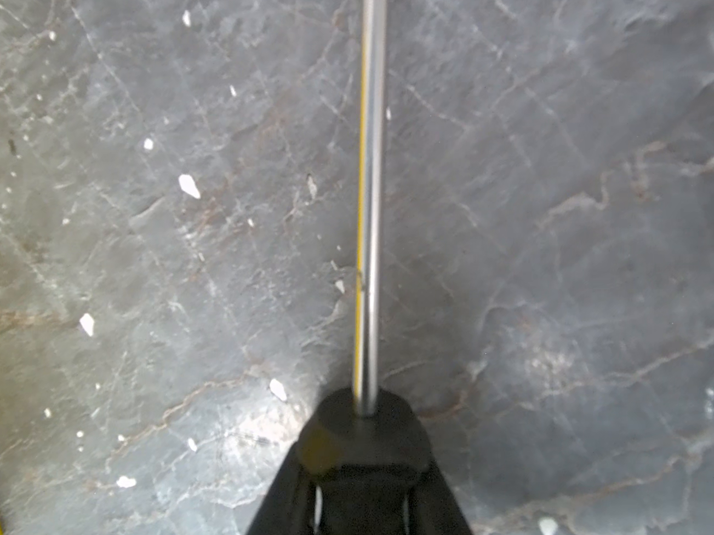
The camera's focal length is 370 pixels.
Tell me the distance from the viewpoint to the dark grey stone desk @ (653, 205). 8.1 centimeters.
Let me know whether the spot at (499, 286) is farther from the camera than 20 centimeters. No.
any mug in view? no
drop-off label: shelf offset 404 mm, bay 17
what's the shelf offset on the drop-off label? 404 mm
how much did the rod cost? can't tell from the photo
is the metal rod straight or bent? straight
